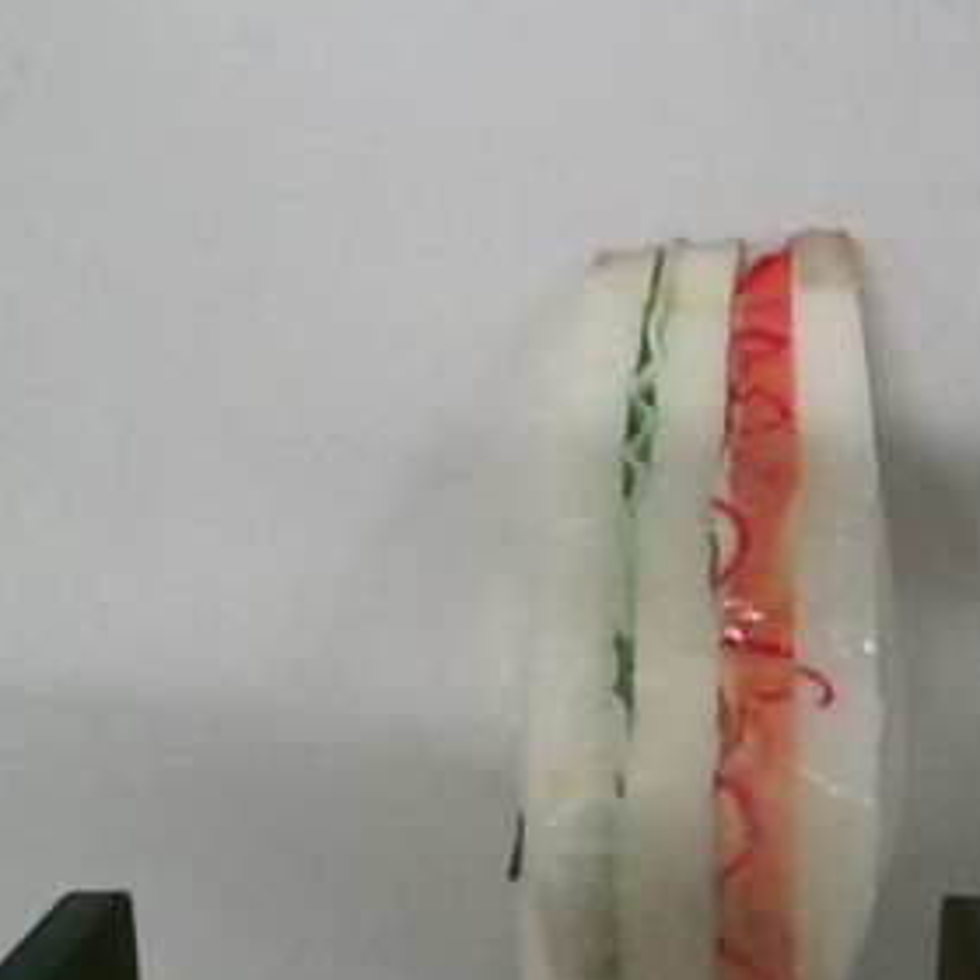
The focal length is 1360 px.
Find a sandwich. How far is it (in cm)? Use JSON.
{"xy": [705, 673], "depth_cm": 18.7}
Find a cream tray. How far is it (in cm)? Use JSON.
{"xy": [152, 323], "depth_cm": 25.5}
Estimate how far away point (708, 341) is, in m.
0.224
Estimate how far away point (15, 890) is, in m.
0.287
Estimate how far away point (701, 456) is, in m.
0.209
